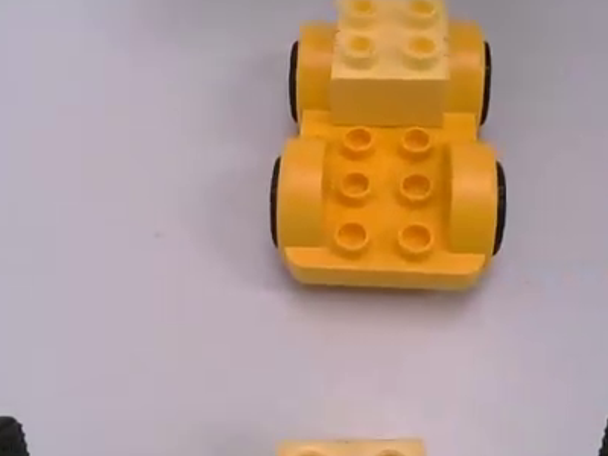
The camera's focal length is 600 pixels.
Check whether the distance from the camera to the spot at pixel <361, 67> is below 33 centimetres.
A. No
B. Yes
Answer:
B
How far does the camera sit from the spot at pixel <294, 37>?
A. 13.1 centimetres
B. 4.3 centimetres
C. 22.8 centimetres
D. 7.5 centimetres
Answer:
C
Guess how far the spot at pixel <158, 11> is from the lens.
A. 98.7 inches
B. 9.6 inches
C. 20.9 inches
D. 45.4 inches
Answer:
B
